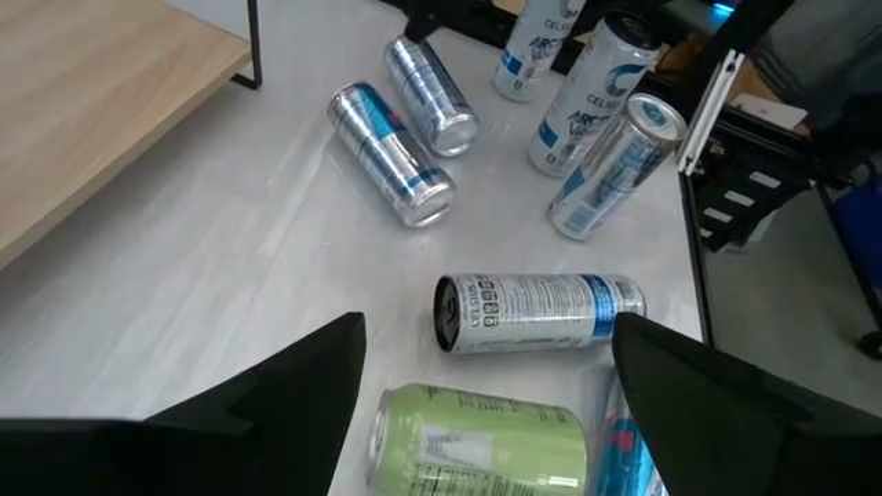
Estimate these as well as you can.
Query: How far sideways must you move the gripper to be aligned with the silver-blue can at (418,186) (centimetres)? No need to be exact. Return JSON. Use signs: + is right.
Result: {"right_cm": -3}
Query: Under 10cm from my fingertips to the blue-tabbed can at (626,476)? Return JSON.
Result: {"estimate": false}
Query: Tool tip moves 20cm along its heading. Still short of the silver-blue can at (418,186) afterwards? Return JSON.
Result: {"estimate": true}
